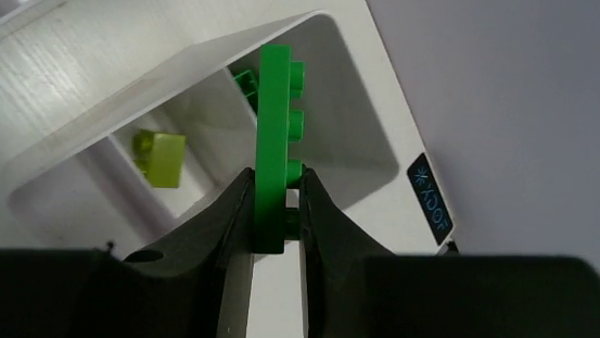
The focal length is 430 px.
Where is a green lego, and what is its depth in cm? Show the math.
Pixel: (280, 125)
Edges: (276, 252), (282, 45)
Apparent size = √((282 - 276)² + (252 - 45)²) = 207 px
Real size ≈ 6.1 cm
Depth = focal length × real size / apparent size = 430 × 6.1 / 207 = 12.7 cm
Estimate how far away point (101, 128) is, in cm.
18.0
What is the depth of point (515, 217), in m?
0.410
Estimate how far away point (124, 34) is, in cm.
26.0
